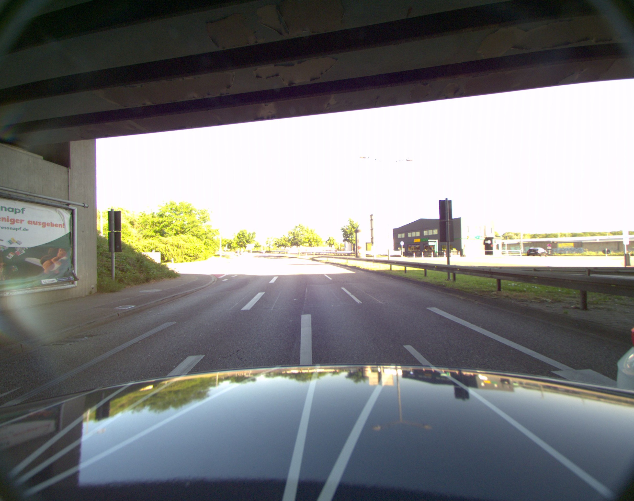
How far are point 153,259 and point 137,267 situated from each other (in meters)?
4.89

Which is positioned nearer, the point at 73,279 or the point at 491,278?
the point at 491,278

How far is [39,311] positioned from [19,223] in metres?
2.56

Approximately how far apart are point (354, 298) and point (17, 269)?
9832mm

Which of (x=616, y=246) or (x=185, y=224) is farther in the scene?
(x=616, y=246)

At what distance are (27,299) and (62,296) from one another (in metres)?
0.91

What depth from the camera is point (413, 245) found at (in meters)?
54.9

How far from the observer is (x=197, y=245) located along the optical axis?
150 ft

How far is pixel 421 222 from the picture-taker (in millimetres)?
49356

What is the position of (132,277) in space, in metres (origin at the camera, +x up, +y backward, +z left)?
(-1.15, -10.59, 8.83)

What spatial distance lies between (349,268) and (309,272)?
4.41 m

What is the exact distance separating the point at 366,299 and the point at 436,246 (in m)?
40.3

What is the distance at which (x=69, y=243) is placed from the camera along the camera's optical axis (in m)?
7.44

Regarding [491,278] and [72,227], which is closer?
[491,278]

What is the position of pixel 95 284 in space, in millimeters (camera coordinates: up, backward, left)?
(-1173, -8425, 8445)

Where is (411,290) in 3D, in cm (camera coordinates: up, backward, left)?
(-151, -909, -379)

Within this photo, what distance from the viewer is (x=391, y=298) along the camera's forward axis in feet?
25.0

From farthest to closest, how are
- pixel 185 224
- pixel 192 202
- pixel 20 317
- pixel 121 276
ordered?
pixel 192 202 → pixel 185 224 → pixel 121 276 → pixel 20 317

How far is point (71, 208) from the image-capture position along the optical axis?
706 cm

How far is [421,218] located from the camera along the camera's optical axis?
161ft

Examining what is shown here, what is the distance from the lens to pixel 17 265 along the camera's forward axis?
6.17 meters

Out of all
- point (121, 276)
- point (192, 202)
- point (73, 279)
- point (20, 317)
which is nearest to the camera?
point (20, 317)

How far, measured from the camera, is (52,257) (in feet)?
22.8
